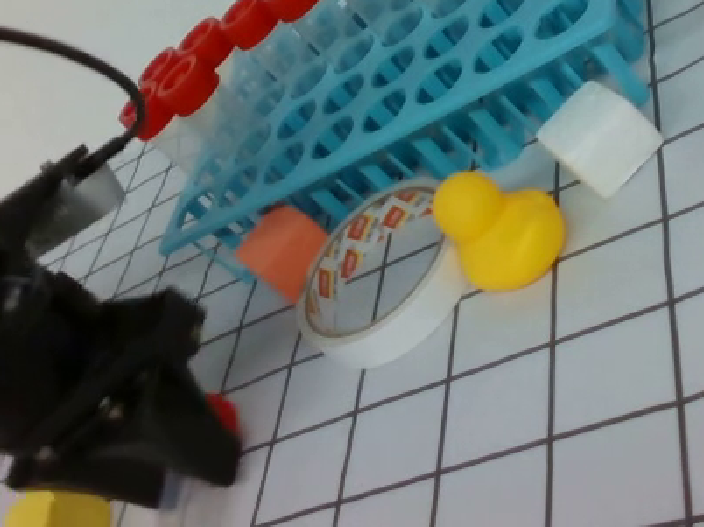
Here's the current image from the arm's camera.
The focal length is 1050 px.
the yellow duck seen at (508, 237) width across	0.039 meters
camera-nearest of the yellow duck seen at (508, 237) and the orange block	the yellow duck
